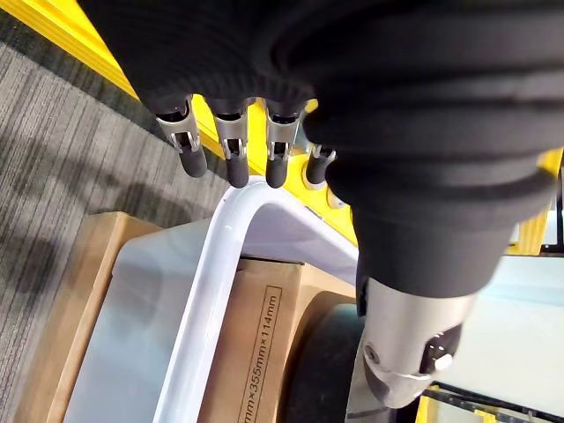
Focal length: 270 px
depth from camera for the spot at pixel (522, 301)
181.6 centimeters
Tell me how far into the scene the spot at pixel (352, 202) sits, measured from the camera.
7.0 centimeters
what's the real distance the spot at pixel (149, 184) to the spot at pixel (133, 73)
62.8 centimeters
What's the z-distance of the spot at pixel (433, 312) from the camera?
7.7 centimeters
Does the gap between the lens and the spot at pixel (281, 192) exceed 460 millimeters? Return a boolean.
false
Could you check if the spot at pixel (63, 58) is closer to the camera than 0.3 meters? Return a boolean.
false
